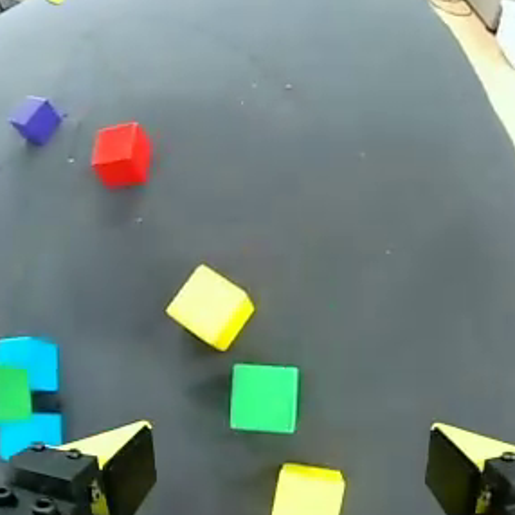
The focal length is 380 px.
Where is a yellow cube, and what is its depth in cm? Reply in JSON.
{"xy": [213, 308], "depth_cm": 18.1}
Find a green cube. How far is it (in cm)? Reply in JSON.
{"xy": [265, 391], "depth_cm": 17.0}
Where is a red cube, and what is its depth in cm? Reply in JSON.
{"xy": [121, 155], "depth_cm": 21.3}
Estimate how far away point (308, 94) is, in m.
0.26
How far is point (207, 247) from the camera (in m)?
0.22
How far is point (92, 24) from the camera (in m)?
0.32
